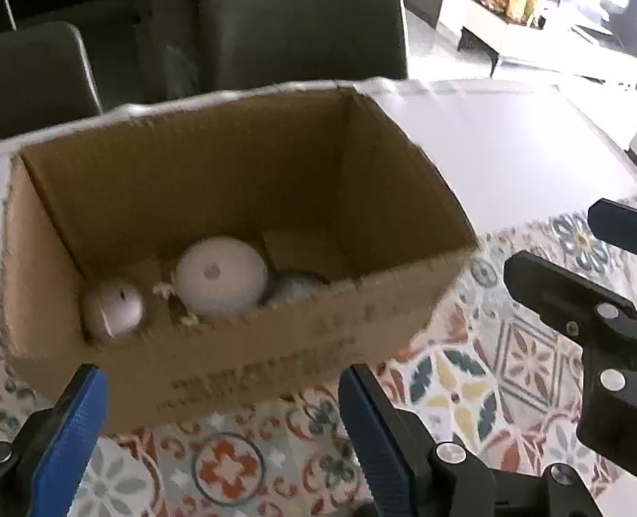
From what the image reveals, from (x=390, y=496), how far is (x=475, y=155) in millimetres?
508

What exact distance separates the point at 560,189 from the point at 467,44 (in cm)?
246.1

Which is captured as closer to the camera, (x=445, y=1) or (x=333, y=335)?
(x=333, y=335)

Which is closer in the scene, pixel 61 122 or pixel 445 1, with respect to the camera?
pixel 61 122

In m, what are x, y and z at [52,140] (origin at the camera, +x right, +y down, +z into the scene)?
(-0.157, -0.074, 0.210)

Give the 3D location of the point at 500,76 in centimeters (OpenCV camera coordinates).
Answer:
(121.3, -111.8, 231.2)

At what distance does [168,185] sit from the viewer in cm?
27.9

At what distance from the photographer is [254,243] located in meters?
0.364

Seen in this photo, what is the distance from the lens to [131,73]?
5.820 ft

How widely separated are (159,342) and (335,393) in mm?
181

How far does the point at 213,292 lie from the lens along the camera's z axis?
300 mm

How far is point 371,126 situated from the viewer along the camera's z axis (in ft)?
0.905

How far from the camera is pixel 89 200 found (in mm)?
258

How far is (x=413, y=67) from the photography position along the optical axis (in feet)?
7.313

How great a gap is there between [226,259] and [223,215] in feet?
0.129

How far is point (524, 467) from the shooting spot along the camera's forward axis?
0.287 m

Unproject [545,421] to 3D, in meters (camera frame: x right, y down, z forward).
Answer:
(0.210, 0.138, 0.314)

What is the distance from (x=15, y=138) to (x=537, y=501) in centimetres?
60.5

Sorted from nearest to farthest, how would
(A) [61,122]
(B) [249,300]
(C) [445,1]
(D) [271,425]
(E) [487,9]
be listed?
(D) [271,425] → (B) [249,300] → (A) [61,122] → (E) [487,9] → (C) [445,1]

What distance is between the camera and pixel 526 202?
0.476 metres

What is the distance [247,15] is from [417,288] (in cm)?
61.0

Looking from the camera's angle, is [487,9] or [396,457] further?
[487,9]

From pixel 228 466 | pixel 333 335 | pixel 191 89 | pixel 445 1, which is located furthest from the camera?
pixel 445 1
